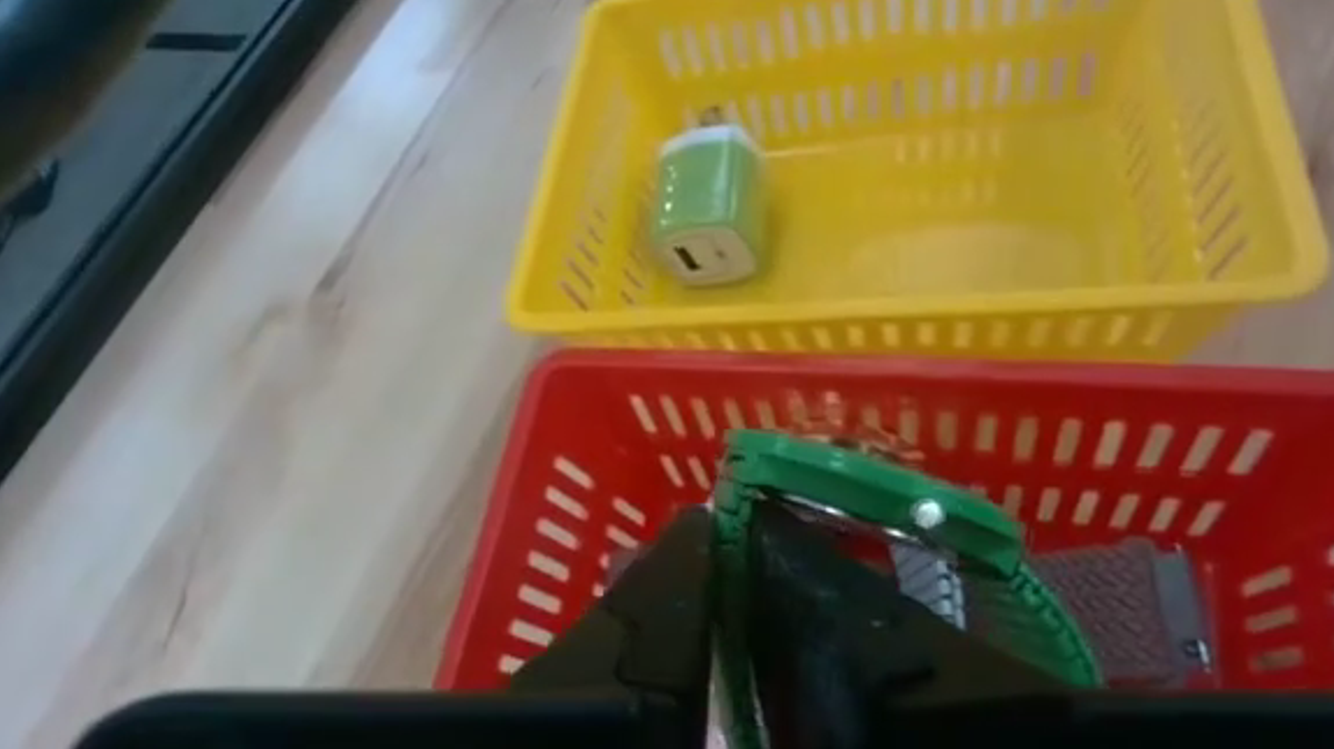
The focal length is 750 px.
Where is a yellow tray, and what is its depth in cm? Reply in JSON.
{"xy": [1042, 195], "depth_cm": 20.6}
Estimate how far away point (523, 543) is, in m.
0.15
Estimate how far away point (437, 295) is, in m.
0.26
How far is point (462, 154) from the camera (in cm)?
29.3
